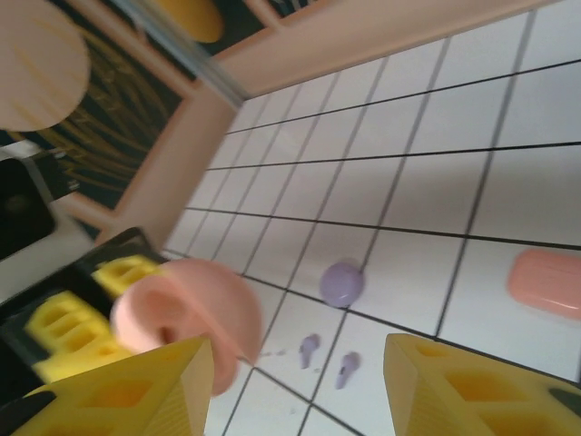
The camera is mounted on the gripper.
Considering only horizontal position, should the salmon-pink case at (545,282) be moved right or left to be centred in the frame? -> left
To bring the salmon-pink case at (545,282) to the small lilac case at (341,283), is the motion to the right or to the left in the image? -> left
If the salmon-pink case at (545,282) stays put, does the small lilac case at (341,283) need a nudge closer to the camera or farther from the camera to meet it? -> closer
